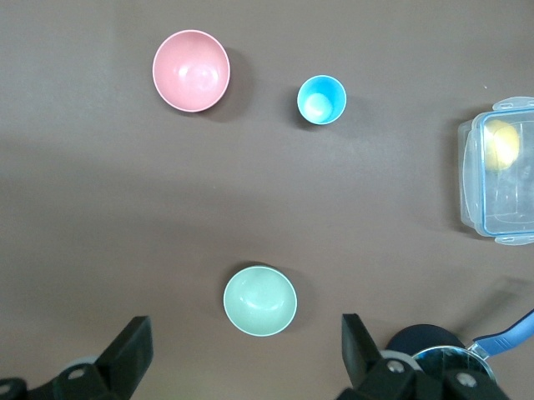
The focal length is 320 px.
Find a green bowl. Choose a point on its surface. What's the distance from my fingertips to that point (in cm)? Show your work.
Where the fingertips would meet: pixel (247, 318), depth ≈ 16.4 cm
Green bowl: pixel (260, 296), depth ≈ 63.2 cm
Forward = object depth − fingertip depth = 63.2 − 16.4 = 46.8 cm
Right of the fingertips ≈ -0.5 cm
Down from the fingertips ≈ 12.6 cm
Total distance = √(forward² + right² + down²) = √(46.8² + (-0.5)² + 12.6²) = 48.5 cm
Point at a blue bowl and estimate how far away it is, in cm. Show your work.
Location: (321, 99)
Edges: (321, 75), (321, 124)
Size in pixels = 124 − 75 = 49 px
True size ≈ 8.3 cm
Depth = focal length × true size ÷ size in pixels = 320 × 8.3 ÷ 49 = 54.2 cm
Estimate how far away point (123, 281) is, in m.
0.66
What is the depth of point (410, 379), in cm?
9.8
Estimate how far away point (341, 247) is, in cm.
61.3
